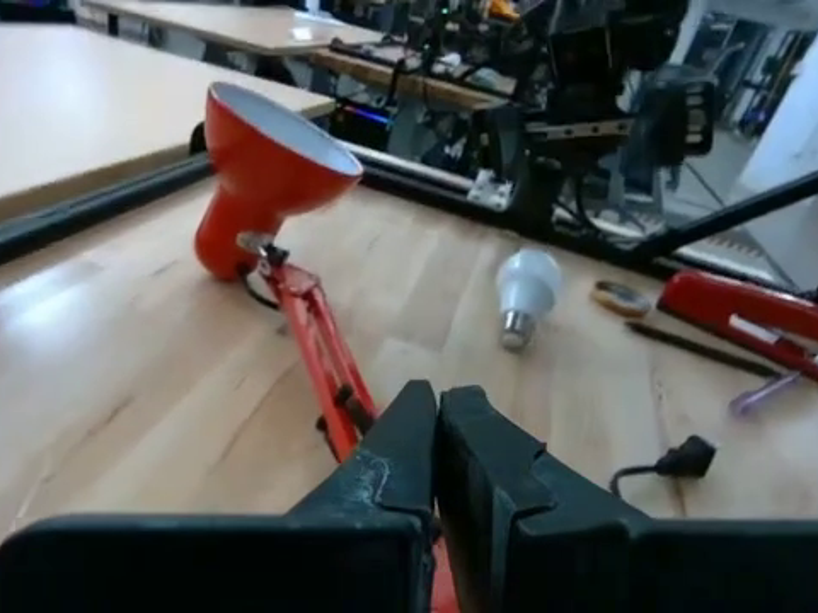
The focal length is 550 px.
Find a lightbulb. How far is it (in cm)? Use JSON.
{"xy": [529, 273], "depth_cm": 48.4}
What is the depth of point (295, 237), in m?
0.543
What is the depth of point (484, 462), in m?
0.070
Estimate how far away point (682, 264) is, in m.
0.672
